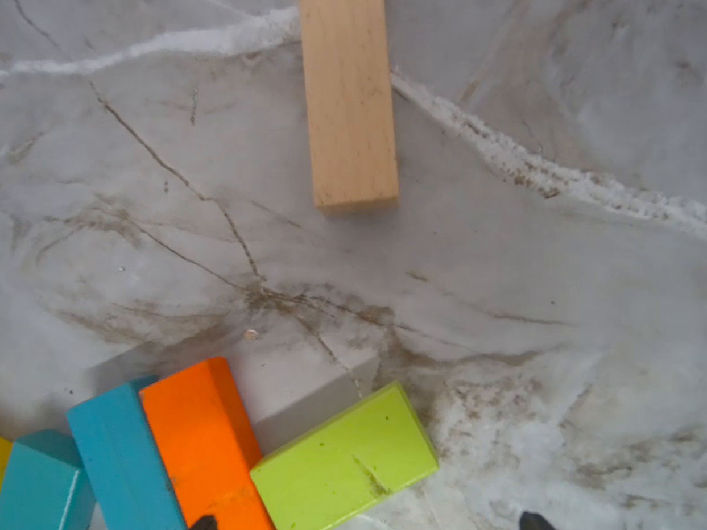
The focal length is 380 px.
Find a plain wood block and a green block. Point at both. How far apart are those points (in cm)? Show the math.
Plain wood block: at (343, 19), depth ≈ 12.9 cm
Green block: at (366, 455), depth ≈ 13.0 cm
Gap in the image plane ≈ 13.8 cm
Depth gap = 13.0 − 12.9 = 0.1 cm
Total distance = √(gap in the image plane² + depth gap²) = √(13.8² + 0.1²) = 13.8 cm
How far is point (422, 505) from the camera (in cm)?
14.3
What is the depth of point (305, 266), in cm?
14.6
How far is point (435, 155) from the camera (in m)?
0.14
